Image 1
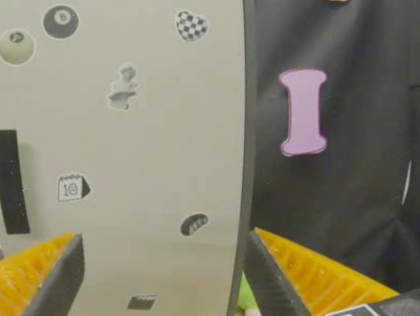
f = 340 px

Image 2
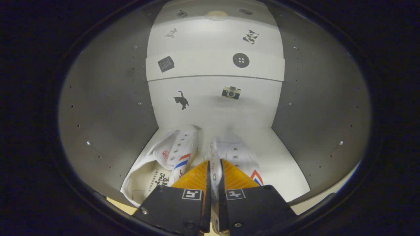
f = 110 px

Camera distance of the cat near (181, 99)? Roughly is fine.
about 24 cm
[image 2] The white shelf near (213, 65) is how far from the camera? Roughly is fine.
about 20 cm
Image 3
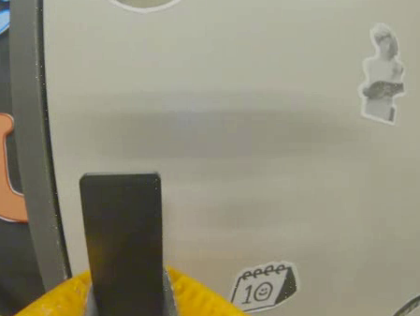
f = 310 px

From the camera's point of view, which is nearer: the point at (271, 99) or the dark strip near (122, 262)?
the dark strip near (122, 262)
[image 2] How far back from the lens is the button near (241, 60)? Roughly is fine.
about 19 cm
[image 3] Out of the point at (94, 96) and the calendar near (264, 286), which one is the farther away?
the calendar near (264, 286)
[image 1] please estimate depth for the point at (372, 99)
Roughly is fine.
about 105 cm
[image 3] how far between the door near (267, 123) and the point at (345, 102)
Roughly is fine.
about 5 cm
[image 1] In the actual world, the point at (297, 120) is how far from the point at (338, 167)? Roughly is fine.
about 24 cm
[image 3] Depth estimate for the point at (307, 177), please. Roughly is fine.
about 16 cm
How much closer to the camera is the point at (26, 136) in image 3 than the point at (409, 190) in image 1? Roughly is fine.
97 cm
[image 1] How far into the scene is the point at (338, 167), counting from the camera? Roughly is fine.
about 112 cm
